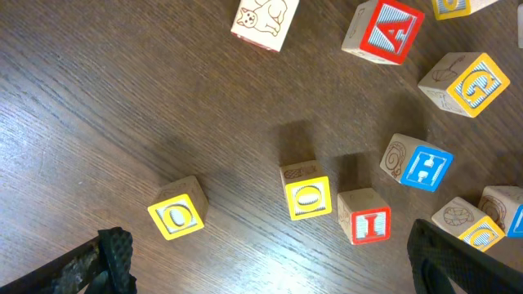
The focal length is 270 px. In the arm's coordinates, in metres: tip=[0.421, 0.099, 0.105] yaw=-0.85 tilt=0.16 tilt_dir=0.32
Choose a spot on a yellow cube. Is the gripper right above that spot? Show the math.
Yellow cube: at (304, 178)
Where the gripper would land: (250, 146)
Gap right in the image: about 0.036 m
Gap up in the image: about -0.015 m
Image right, in the arm's axes = (cos(yaw), sin(yaw)) = (cos(-0.85), sin(-0.85)) = (0.660, -0.751)
Image up, in the arm's axes = (-sin(yaw), cos(yaw)) = (0.751, 0.660)
Move = gap right * image right + gap up * image up = 0.036 * (0.660, -0.751) + (-0.015) * (0.751, 0.660) = (0.012, -0.037) m
Goal = tip + move = (0.421, 0.099) + (0.012, -0.037) = (0.433, 0.062) m
Length of the move = sqrt(0.012^2 + (-0.037)^2) = 0.039 m
Lined up (within 0.02 m)? 0.039 >= 0.02, so no
